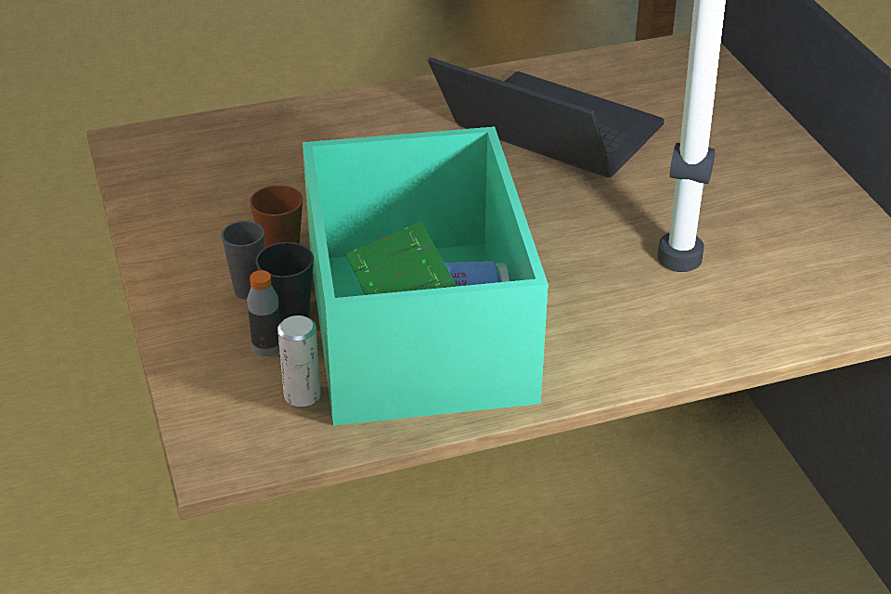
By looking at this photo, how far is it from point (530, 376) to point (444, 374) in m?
0.12

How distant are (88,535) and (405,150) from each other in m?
1.09

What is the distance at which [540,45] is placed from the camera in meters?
4.28

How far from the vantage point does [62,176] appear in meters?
3.73

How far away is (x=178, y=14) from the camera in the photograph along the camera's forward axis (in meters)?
4.42

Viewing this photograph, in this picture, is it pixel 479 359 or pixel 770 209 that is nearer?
pixel 479 359

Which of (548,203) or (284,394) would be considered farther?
(548,203)

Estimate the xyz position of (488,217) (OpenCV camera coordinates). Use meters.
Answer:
(0.069, -0.127, 2.286)

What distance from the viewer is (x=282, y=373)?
6.651ft

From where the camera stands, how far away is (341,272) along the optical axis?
90.28 inches

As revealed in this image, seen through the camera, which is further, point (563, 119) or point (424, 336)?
point (563, 119)

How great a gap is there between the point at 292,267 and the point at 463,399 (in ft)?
1.18

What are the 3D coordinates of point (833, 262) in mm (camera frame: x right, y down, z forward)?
(632, -57, 2322)

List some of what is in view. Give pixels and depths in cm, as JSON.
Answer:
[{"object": "cup", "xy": [277, 213], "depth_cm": 233.1}]

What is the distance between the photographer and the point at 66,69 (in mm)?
4161

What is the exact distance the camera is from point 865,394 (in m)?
2.61

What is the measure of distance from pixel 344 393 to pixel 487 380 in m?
0.20

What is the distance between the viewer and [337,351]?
1.94 metres
